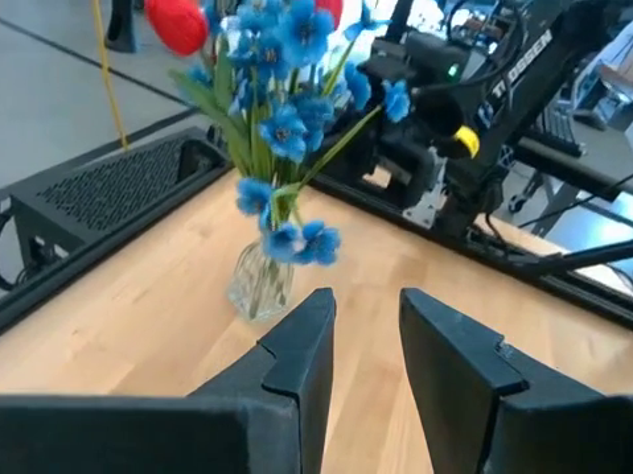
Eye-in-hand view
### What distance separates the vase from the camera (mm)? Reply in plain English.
The z-distance from the camera to the vase is 467 millimetres.

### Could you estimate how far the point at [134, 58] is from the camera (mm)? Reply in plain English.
The z-distance from the camera to the point at [134, 58] is 3576 millimetres.

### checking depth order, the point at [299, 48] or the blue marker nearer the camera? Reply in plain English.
I can't tell, because I don't see any blue marker.

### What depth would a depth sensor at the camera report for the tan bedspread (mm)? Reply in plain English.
No tan bedspread in view, so I can't say.

